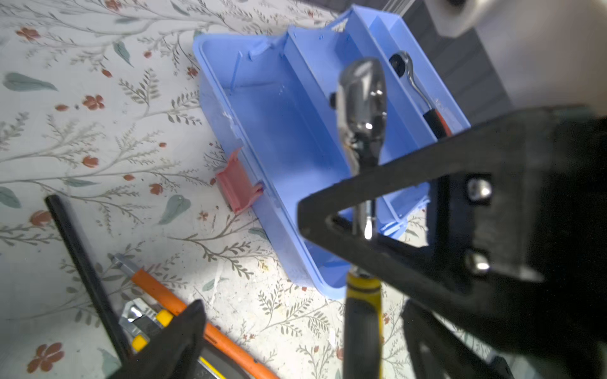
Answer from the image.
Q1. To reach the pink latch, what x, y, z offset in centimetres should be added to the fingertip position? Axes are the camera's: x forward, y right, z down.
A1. (13.1, -6.8, -5.1)

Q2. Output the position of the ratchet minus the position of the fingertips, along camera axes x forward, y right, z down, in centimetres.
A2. (-1.0, 2.3, -8.1)

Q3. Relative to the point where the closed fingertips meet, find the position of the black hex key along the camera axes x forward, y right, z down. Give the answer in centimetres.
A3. (6.9, -16.7, 0.8)

